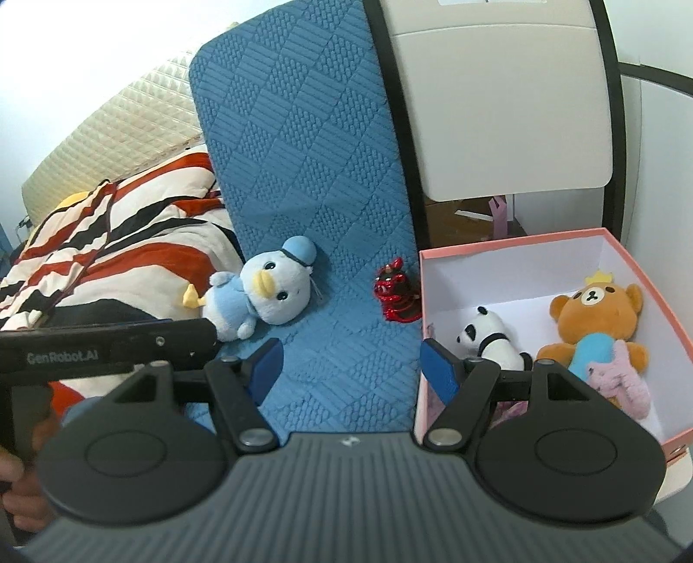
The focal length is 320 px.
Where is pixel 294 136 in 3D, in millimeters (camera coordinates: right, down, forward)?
(-88, -209, 477)

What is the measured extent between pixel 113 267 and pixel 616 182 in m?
1.044

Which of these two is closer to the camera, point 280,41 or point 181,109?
point 280,41

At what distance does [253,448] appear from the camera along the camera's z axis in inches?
2.06

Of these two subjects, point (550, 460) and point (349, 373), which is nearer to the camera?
point (550, 460)

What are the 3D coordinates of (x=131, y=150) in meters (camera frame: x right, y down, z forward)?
(-0.896, -0.476, 1.023)

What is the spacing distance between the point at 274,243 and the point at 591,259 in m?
0.575

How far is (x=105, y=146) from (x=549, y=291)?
1605 mm

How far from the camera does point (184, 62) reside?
842mm

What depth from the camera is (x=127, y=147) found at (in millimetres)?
1017

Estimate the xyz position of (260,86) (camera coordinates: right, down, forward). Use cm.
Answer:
(-14.5, -29.4, 44.6)

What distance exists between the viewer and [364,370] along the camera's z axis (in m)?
0.444

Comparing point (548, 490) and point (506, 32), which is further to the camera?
point (506, 32)

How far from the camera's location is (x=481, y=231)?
984 millimetres

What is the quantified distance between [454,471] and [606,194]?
52.3 cm

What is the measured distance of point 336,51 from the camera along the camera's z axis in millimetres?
384

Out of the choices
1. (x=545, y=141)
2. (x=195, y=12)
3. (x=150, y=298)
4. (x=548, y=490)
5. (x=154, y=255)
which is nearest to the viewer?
(x=548, y=490)

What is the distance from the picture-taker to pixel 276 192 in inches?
21.20

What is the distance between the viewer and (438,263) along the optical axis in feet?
1.471

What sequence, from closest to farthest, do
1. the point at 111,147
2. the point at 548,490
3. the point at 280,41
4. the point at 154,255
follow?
the point at 548,490 → the point at 280,41 → the point at 154,255 → the point at 111,147

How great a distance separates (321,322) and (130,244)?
554 mm

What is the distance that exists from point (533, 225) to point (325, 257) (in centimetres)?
85.3

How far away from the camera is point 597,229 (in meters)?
0.376
